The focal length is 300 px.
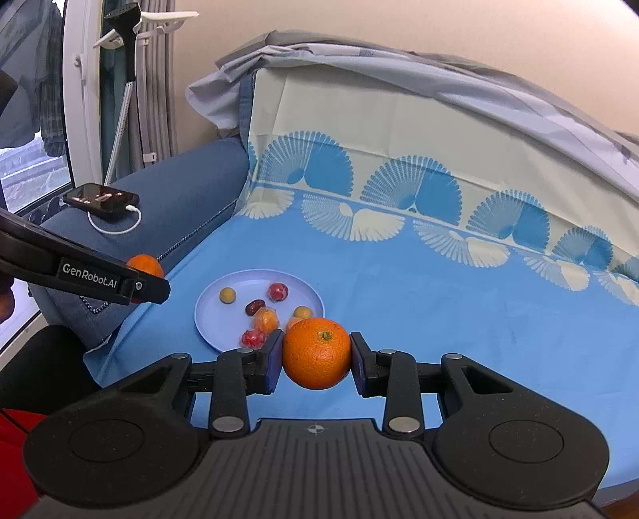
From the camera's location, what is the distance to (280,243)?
0.655 metres

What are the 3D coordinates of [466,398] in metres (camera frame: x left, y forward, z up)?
(-0.038, 0.064, -0.033)

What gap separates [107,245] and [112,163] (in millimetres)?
534

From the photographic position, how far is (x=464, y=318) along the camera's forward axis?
0.484 meters

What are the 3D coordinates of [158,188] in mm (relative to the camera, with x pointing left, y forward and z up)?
(308, 511, 155)

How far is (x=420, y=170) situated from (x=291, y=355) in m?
0.715

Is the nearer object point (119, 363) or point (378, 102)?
point (119, 363)

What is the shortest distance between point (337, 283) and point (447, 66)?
26.15 inches

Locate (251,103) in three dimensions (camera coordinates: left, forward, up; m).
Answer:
(0.189, 0.752, 0.472)

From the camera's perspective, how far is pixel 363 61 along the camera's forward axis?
0.622 m

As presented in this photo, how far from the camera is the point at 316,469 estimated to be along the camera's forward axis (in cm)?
4.5

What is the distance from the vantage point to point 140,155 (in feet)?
2.793

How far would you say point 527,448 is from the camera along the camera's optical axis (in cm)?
4.1

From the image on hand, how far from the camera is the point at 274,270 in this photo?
1.705 feet

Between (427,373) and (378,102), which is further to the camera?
(378,102)

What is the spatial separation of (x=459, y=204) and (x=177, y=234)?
2.248 ft

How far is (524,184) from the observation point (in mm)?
645

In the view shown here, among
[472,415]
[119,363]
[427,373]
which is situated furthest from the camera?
[119,363]

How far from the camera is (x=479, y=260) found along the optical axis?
2.102 feet

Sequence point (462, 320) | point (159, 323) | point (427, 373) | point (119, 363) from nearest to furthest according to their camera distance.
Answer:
point (427, 373) → point (119, 363) → point (159, 323) → point (462, 320)

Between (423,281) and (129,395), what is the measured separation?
22.43 inches

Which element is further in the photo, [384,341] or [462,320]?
[462,320]

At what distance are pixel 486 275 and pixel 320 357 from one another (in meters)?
0.605
